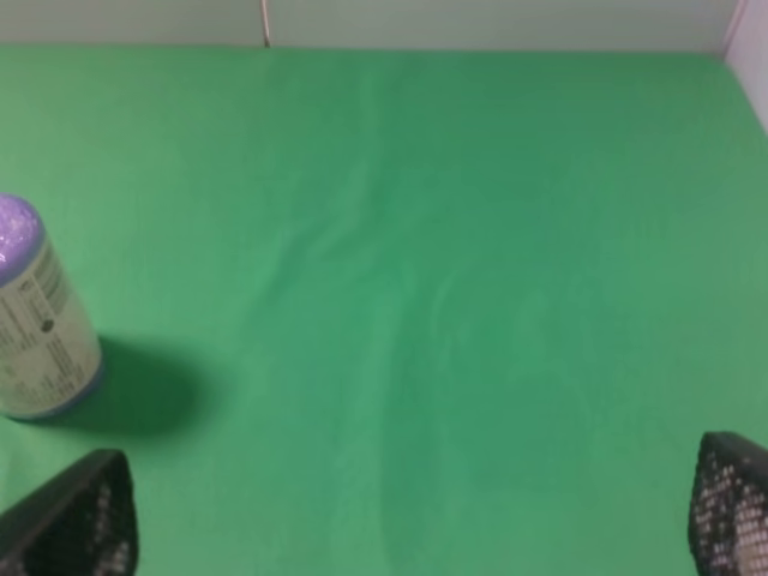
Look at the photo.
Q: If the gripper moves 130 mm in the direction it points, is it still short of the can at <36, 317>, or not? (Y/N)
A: Y
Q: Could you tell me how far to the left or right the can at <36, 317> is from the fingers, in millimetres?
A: 167 left
